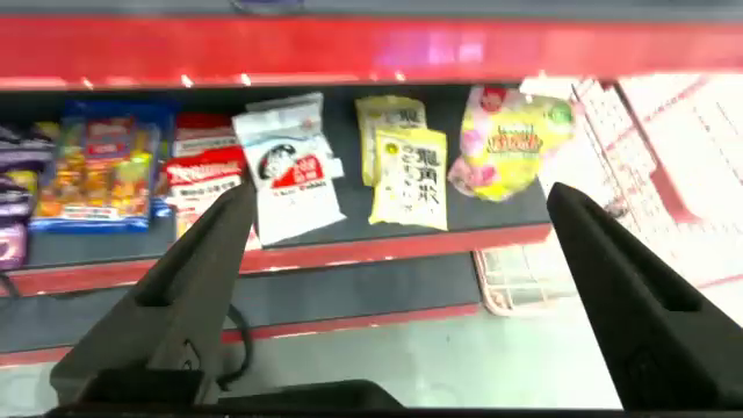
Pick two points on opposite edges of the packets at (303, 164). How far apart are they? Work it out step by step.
Actual size ≈ 13.6 cm
Opposite edges: (253, 176), (334, 158)
Apparent size = √((334 - 253)² + (176 - 158)²) = 83 px
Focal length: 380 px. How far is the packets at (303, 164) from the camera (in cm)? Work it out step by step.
Distance = focal length · actual size / apparent size = 380 · 13.6 / 83 = 62.3 cm
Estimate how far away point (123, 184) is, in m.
0.59
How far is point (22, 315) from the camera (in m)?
0.87
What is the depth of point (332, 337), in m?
1.02
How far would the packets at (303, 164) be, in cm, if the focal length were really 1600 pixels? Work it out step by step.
Distance = focal length · actual size / apparent size = 1600 · 13.6 / 83 = 262.2 cm
